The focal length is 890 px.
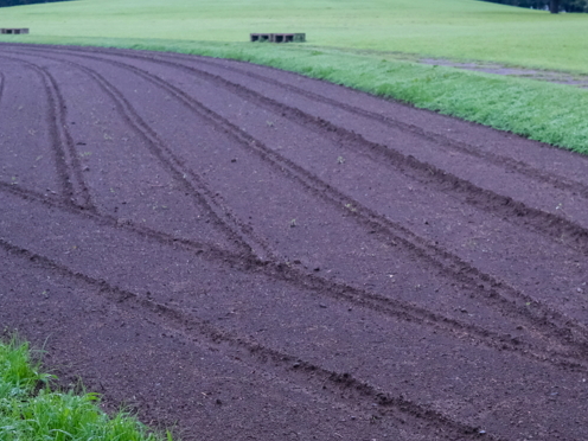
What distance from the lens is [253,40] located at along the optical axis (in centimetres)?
3056

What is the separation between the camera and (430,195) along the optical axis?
9113 millimetres

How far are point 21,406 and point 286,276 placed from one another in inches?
109

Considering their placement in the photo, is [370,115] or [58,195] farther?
[370,115]

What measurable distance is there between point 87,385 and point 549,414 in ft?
8.17

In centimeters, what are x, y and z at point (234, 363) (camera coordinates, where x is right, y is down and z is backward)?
(-35, 84, -523)

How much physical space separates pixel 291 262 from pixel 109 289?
56.1 inches

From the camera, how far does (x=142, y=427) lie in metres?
4.32

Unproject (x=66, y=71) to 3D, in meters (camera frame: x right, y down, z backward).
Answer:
(-5.12, -3.37, -21.32)

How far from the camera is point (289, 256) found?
729 cm

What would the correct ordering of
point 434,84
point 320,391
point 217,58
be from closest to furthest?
point 320,391 → point 434,84 → point 217,58

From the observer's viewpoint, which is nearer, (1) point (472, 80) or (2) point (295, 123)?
(2) point (295, 123)

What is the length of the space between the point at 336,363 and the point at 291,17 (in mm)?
49731

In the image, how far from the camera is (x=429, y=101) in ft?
48.3

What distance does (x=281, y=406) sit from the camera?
4.67 metres

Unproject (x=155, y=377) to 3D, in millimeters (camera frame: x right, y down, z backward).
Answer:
(-766, 881, -5054)

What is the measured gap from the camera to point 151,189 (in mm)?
9700

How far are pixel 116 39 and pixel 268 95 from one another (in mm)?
17499

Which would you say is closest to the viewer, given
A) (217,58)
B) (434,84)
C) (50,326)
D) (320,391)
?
(320,391)

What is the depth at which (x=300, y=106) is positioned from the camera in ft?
49.3

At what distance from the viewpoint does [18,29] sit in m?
41.4

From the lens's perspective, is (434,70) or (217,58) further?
(217,58)

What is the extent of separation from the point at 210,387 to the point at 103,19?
5356 centimetres
